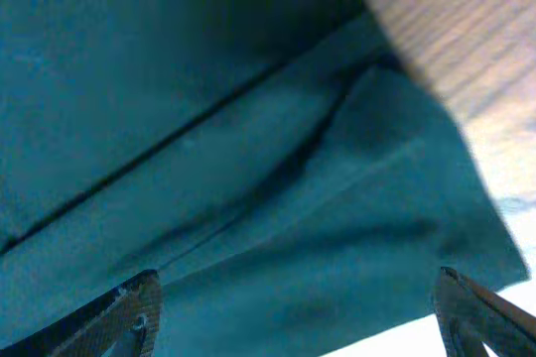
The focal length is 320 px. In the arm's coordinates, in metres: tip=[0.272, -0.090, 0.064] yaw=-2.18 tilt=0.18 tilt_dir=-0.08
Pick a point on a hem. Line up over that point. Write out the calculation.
Hem: at (439, 121)
Spot straight below the gripper: (308, 207)
Gap right in the picture ≈ 0.059 m
Gap up in the picture ≈ 0.045 m
Picture right, in the arm's axes = (cos(yaw), sin(yaw)) = (cos(-2.18), sin(-2.18)) = (-0.572, -0.820)
Picture up, in the arm's axes = (-sin(yaw), cos(yaw)) = (0.820, -0.572)
Move = gap right * picture right + gap up * picture up = 0.059 * (-0.572, -0.820) + 0.045 * (0.820, -0.572) = (0.003, -0.074) m
Target = tip + move = (0.272, -0.090) + (0.003, -0.074) = (0.275, -0.164) m
Distance to move = sqrt(0.003^2 + (-0.074)^2) = 0.074 m
Lined up to begin with (within 0.02 m)? 0.074 >= 0.02, so no
